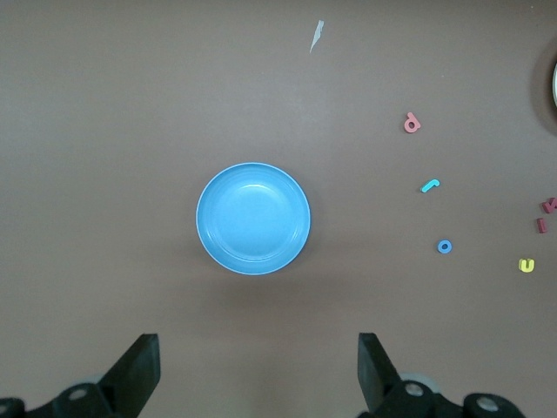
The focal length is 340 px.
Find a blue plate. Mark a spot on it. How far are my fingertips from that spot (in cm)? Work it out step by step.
Where the fingertips would meet: at (260, 340), depth ~ 16.4 cm
Blue plate: at (253, 219), depth ~ 60.5 cm
Forward = object depth - fingertip depth = 60.5 - 16.4 = 44.1 cm
Right of the fingertips ~ -3.9 cm
Down from the fingertips ~ -5.1 cm
Total distance = sqrt(forward**2 + right**2 + down**2) = sqrt(44.1**2 + (-3.9)**2 + (-5.1)**2) = 44.6 cm
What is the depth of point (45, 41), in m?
0.567
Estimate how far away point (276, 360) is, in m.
0.648
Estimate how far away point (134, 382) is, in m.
0.125
